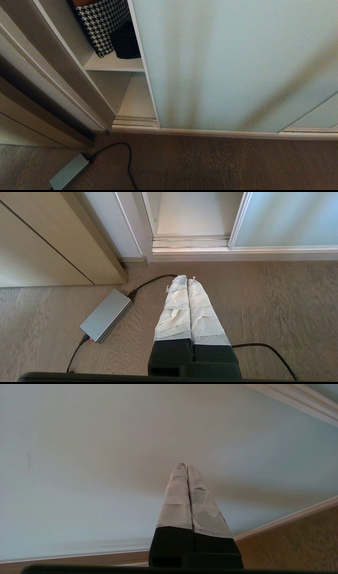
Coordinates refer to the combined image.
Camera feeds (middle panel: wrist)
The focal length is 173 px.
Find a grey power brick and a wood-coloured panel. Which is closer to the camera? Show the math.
Grey power brick: at (107, 315), depth ≈ 69.0 cm
Wood-coloured panel: at (52, 244), depth ≈ 52.9 cm
Comparison: 52.9 < 69.0
Closer: wood-coloured panel
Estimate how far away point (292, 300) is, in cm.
72.2
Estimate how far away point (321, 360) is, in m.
0.620
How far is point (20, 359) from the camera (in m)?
0.705
